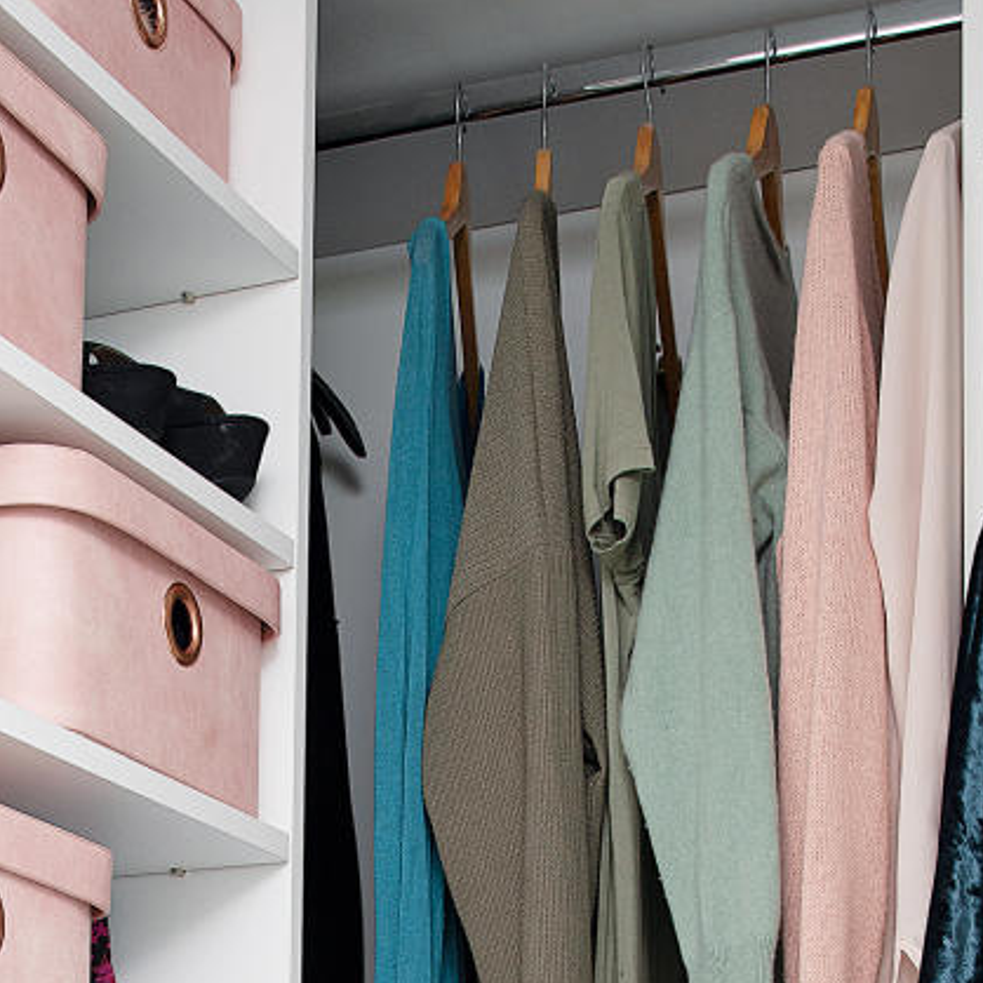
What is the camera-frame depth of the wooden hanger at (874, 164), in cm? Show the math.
Edges: (870, 11), (883, 295)
Real size parallel to the image plane ~ 23.7 cm
Size in the image = sqrt((883 - 870)**2 + (295 - 11)**2) = 284 px
Focal length ~ 2430 px
Distance from the camera = focal length * real size / size in the image = 2430 * 23.7 / 284 = 202.8 cm
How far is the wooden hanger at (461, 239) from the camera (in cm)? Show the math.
Edges: (456, 93), (478, 427)
Real size parallel to the image plane ~ 30.0 cm
Size in the image = sqrt((478 - 456)**2 + (427 - 93)**2) = 335 px
Distance from the camera = focal length * real size / size in the image = 2430 * 30.0 / 335 = 217.6 cm
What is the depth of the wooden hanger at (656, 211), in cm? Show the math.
Edges: (642, 63), (673, 413)
Real size parallel to the image plane ~ 30.3 cm
Size in the image = sqrt((673 - 642)**2 + (413 - 63)**2) = 351 px
Distance from the camera = focal length * real size / size in the image = 2430 * 30.3 / 351 = 209.8 cm
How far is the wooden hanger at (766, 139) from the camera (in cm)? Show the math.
Edges: (767, 33), (778, 248)
Real size parallel to the image plane ~ 18.4 cm
Size in the image = sqrt((778 - 767)**2 + (248 - 33)**2) = 215 px
Distance from the camera = focal length * real size / size in the image = 2430 * 18.4 / 215 = 208.0 cm
